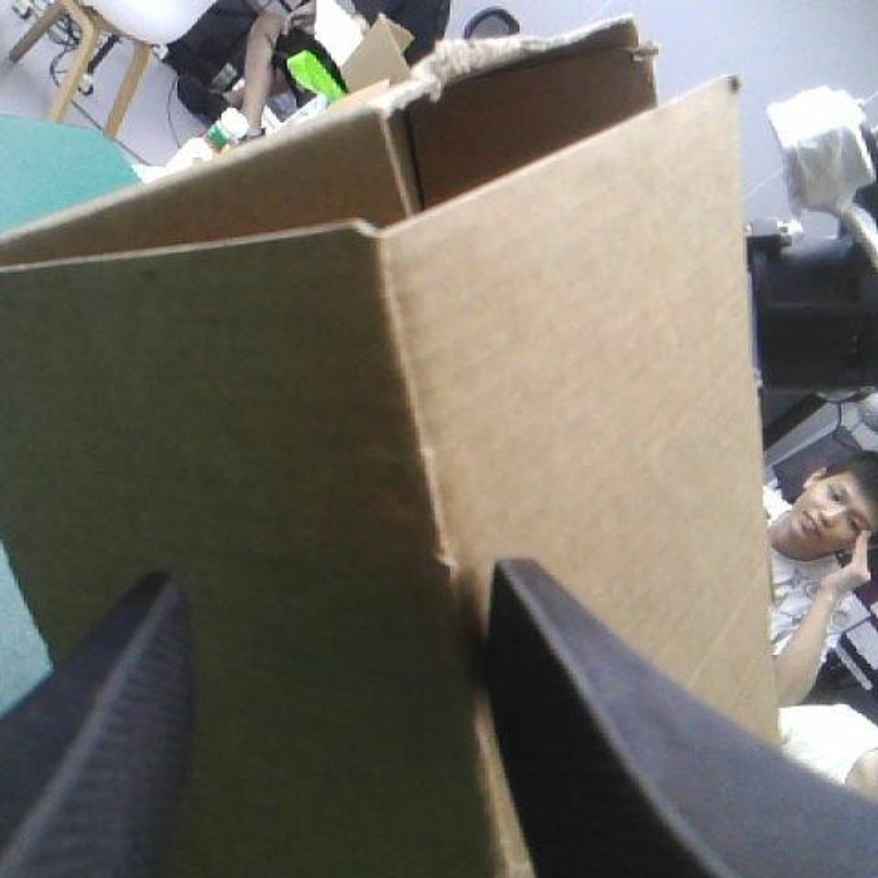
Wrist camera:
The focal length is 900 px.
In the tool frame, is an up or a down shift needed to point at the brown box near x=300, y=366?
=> up
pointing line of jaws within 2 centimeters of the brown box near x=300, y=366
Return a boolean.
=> false
